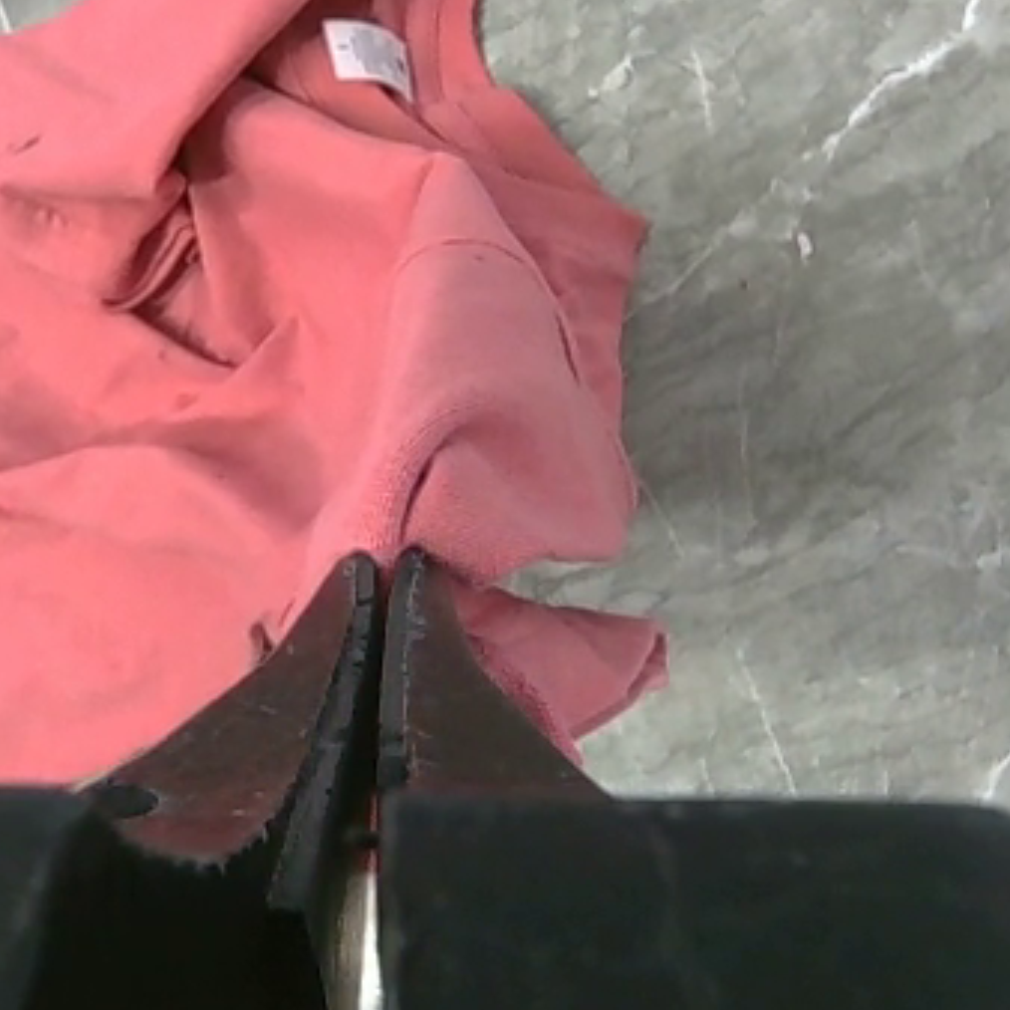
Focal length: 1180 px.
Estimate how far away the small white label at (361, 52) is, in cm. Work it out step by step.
Real size: about 2.9 cm
Endpoints: (327, 42), (407, 67)
Size in the image = sqrt((407 - 327)^2 + (67 - 42)^2) = 84 px
Distance = focal length * real size / size in the image = 1180 * 2.9 / 84 = 40.7 cm
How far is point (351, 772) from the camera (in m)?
0.083
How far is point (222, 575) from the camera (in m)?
0.405
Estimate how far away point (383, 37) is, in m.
0.404
